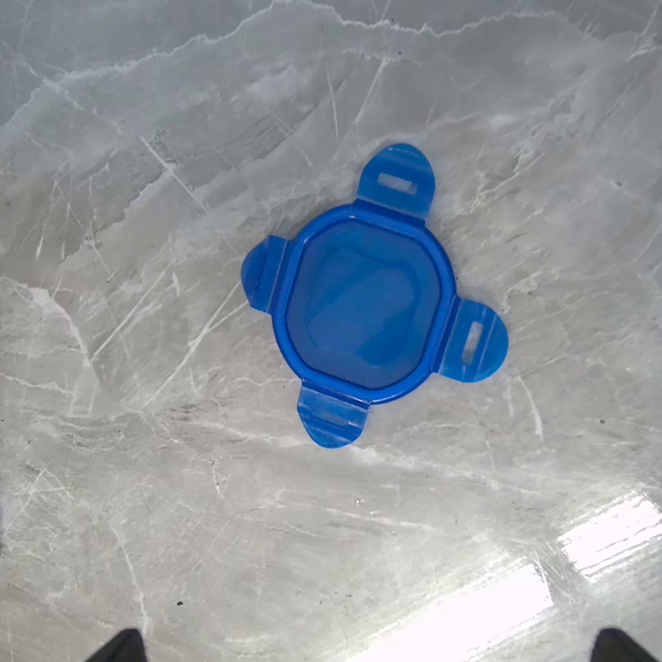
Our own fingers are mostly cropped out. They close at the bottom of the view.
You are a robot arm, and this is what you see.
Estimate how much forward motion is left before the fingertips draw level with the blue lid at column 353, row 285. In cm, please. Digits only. 14.8
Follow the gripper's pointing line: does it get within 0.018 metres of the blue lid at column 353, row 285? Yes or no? No.
